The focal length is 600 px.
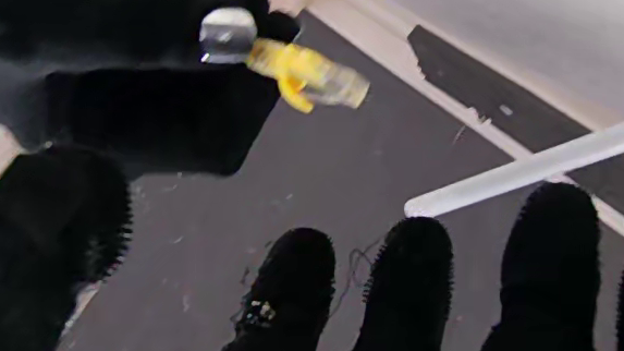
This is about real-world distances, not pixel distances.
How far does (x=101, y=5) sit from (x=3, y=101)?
5.6 cm

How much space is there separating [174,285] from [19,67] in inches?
25.17

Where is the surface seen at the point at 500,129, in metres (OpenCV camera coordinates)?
(0.186, -0.045, 0.588)

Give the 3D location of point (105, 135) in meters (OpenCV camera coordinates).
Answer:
(-0.072, -0.014, 0.209)

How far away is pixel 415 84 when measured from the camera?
2.219 ft

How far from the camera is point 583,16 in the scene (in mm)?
365

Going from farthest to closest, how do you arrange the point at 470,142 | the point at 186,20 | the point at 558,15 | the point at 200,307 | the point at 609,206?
the point at 200,307
the point at 470,142
the point at 609,206
the point at 558,15
the point at 186,20

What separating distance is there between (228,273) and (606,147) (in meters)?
0.559

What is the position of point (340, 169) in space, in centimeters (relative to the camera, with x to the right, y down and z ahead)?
(3.3, -0.7, 69.6)

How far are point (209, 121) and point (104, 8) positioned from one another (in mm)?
64

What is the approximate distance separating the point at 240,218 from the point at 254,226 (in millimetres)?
28

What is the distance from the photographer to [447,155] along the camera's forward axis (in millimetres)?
624

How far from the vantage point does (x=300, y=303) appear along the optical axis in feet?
0.424

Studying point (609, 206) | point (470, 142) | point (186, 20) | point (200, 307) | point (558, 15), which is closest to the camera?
point (186, 20)

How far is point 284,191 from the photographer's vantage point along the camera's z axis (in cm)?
72.9

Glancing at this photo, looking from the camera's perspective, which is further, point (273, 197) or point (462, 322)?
point (273, 197)

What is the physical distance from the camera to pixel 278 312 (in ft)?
0.418

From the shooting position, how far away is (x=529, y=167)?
24.7 centimetres

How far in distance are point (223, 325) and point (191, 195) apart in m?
0.200

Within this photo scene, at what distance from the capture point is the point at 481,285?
55.2 cm

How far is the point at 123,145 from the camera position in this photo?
21.2 centimetres

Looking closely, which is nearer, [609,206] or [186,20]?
[186,20]
